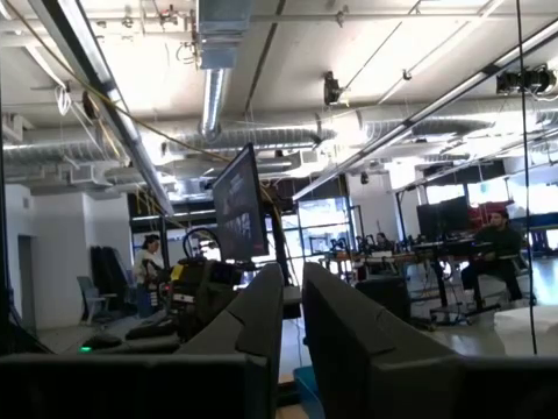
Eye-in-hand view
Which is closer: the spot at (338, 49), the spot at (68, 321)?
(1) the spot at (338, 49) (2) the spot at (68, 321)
(1) the spot at (338, 49)
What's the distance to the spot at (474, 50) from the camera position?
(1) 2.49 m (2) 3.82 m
(2) 3.82 m
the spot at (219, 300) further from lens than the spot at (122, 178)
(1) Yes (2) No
(2) No
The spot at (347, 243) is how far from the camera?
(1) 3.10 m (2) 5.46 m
(2) 5.46 m
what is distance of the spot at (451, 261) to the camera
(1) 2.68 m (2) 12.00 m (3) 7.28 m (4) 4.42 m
(4) 4.42 m
